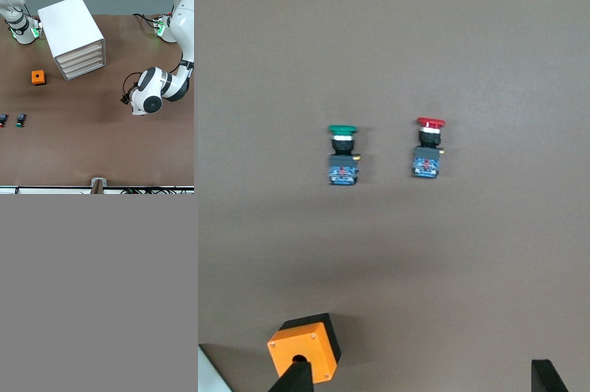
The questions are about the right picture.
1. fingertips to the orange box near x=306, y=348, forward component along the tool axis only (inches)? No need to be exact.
13 inches.
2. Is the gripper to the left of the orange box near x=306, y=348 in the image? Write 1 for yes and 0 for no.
0
